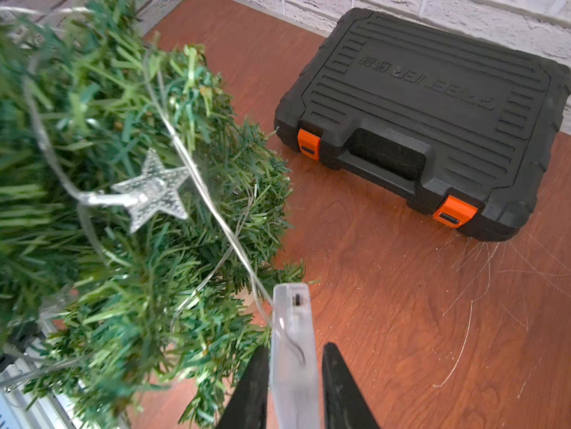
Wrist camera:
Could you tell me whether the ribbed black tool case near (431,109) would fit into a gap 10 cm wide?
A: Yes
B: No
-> B: No
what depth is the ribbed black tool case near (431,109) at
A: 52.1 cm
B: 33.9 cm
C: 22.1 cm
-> B: 33.9 cm
